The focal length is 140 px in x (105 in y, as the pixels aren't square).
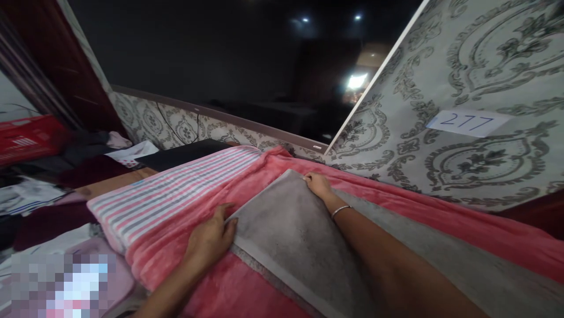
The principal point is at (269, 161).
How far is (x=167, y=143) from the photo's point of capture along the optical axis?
1116 millimetres

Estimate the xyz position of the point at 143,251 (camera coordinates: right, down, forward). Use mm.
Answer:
(-221, 209, 247)

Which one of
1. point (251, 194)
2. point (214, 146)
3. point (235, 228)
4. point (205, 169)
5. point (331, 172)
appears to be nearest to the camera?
point (235, 228)

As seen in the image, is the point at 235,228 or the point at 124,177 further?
the point at 124,177

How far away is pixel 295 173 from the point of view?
1.649 ft

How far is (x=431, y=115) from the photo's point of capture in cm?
39.5

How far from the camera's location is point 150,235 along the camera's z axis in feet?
0.905

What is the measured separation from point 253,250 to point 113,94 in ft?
5.257

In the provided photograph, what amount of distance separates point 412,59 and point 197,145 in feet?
2.701

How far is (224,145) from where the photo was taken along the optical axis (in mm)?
735

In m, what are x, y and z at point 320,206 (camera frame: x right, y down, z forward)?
(0.133, 0.169, 0.384)

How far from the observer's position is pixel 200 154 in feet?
2.358

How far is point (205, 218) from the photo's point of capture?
12.35 inches

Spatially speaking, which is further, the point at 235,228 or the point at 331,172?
the point at 331,172

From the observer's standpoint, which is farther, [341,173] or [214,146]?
[214,146]

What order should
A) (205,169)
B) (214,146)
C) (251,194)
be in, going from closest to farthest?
(251,194)
(205,169)
(214,146)

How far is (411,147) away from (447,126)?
98 mm

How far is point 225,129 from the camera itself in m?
0.758

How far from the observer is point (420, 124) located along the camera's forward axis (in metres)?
0.415

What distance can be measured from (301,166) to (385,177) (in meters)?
0.326

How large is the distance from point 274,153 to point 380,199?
1.376 ft

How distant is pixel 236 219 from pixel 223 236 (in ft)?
0.176

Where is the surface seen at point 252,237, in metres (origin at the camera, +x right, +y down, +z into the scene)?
(-0.039, 0.206, 0.285)
